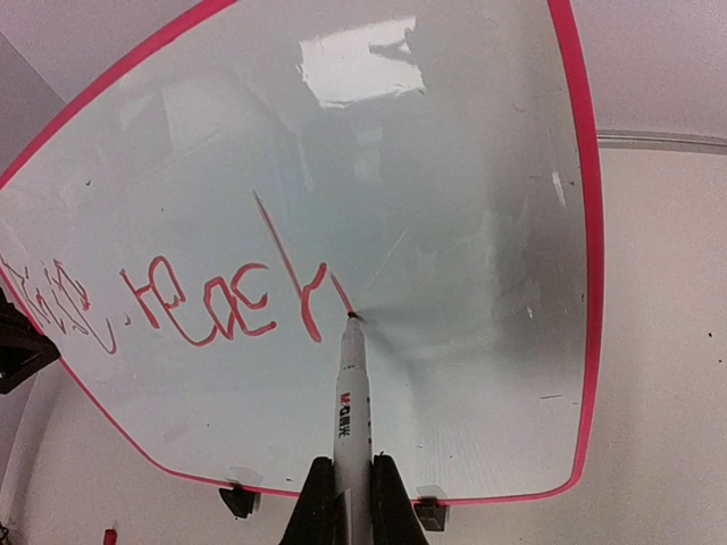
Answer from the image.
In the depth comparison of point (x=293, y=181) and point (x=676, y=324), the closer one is point (x=293, y=181).
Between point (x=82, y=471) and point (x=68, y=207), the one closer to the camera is point (x=68, y=207).
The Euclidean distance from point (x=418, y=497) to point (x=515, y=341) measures 14 cm.
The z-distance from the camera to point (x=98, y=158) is 13 cm.
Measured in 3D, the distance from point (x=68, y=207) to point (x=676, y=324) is 40 cm.
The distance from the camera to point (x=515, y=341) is 14 cm.
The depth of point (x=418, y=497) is 22 cm.
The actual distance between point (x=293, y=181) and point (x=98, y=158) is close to 9 cm.
